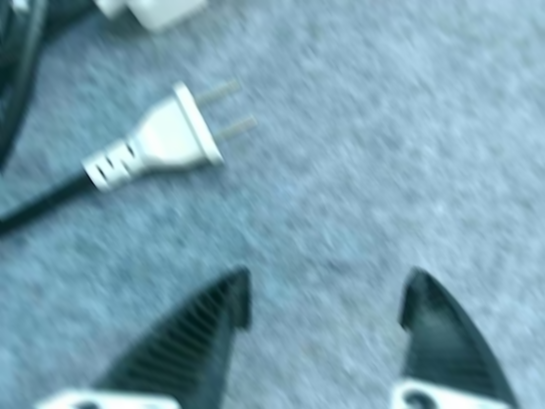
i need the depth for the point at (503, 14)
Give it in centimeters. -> about 13.7 cm
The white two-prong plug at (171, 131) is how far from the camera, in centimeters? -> about 11.3 cm
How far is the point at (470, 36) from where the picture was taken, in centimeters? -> about 13.5 cm
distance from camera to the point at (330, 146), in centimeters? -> about 12.8 cm
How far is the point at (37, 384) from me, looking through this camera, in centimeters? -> about 11.7 cm
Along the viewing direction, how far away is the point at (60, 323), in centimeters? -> about 11.8 cm
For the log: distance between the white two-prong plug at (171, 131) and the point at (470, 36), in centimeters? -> about 10.8 cm
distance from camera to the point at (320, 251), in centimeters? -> about 12.7 cm
